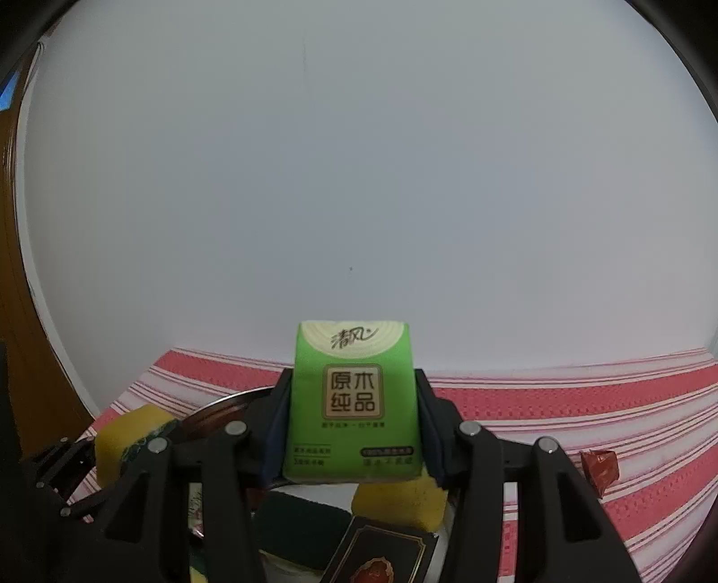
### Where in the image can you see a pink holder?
no pink holder in view

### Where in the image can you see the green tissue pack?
(352, 404)

